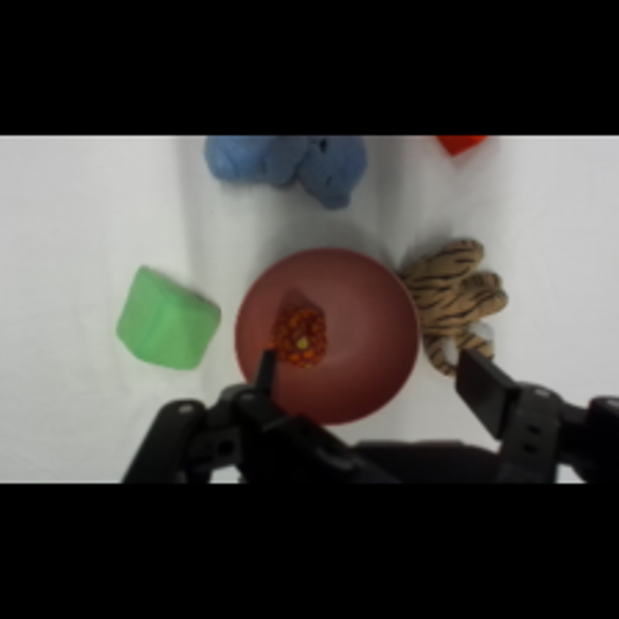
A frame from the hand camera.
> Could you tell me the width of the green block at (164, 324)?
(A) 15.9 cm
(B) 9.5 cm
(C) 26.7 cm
B
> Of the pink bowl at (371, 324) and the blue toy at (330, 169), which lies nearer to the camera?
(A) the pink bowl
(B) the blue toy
B
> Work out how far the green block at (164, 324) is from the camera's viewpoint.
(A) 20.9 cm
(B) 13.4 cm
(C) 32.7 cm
C
